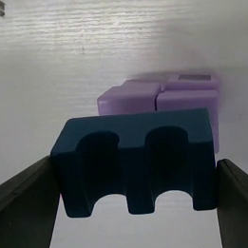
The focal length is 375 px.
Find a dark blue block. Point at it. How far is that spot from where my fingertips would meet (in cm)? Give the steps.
Where the fingertips would meet: at (137, 167), depth ≈ 14.9 cm
Dark blue block: at (132, 159), depth ≈ 13.6 cm
Forward = object depth - fingertip depth = 13.6 - 14.9 = -1.3 cm
Right of the fingertips ≈ -0.1 cm
Down from the fingertips ≈ -0.4 cm
Straight-line distance = √(forward² + right² + down²) = √((-1.3)² + (-0.1)² + (-0.4)²) = 1.4 cm
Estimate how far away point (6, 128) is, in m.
0.269
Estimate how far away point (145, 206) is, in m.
0.145
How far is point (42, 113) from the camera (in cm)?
26.1
